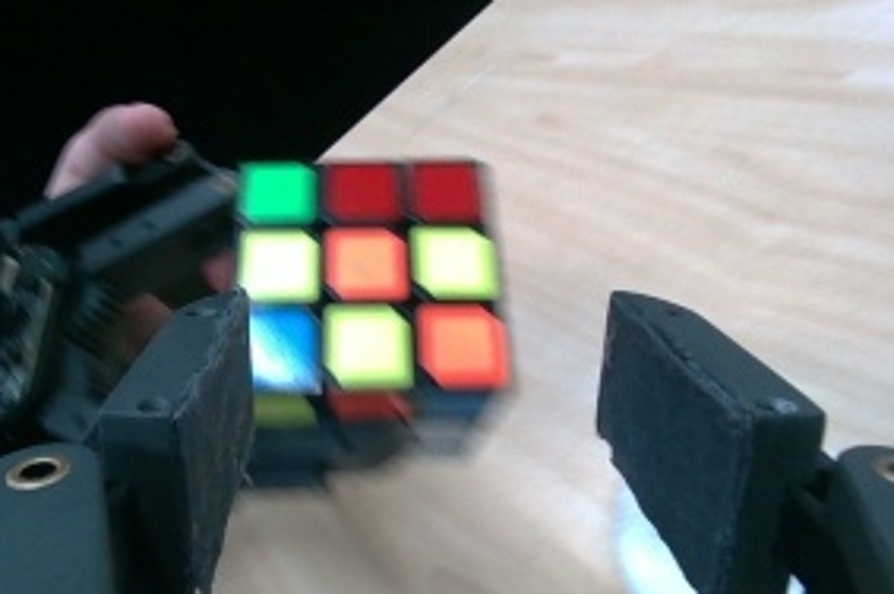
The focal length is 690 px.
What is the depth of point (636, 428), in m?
0.09
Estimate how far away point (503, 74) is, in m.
0.47
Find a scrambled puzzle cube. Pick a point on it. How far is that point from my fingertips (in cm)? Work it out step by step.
Where the fingertips would meet: at (424, 340), depth ≈ 11.2 cm
Scrambled puzzle cube: at (371, 276), depth ≈ 14.8 cm
Ahead = object depth − fingertip depth = 14.8 − 11.2 = 3.6 cm
Right of the fingertips ≈ -0.9 cm
Down from the fingertips ≈ -1.2 cm
Distance = √(ahead² + right² + down²) = √(3.6² + (-0.9)² + (-1.2)²) = 3.9 cm
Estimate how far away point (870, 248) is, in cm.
24.5
